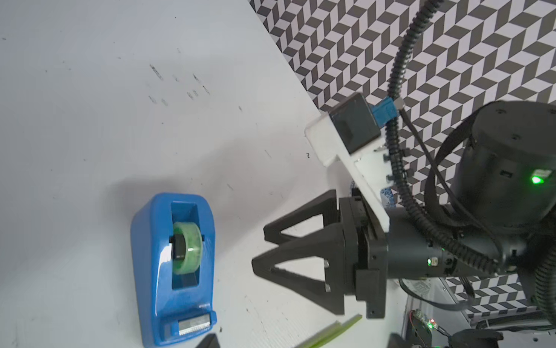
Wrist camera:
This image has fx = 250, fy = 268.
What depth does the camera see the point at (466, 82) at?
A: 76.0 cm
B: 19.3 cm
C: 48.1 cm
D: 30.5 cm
C: 48.1 cm
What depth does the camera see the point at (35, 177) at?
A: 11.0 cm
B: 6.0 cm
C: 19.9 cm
C: 19.9 cm
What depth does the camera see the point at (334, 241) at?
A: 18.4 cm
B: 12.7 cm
A: 18.4 cm
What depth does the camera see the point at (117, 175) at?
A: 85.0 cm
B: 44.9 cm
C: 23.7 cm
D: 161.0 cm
C: 23.7 cm
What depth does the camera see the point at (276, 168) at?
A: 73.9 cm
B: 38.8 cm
B: 38.8 cm
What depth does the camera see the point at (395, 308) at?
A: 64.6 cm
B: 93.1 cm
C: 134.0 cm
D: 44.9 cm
D: 44.9 cm
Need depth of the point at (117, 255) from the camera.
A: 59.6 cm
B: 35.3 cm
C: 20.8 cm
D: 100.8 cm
C: 20.8 cm
